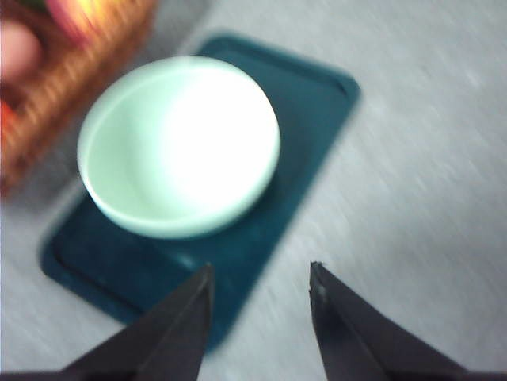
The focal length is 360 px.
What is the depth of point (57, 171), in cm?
30.7
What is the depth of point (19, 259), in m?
0.279
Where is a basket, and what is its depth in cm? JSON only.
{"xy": [74, 73], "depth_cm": 26.8}
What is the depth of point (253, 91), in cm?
24.6
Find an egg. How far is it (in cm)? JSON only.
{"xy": [21, 49], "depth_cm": 32.0}
